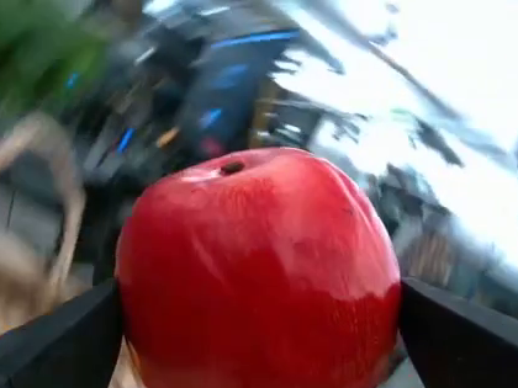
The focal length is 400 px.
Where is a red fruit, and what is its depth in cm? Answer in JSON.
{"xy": [259, 277], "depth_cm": 8.3}
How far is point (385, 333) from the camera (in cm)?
9.2
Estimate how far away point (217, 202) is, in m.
0.087
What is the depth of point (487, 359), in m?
0.073
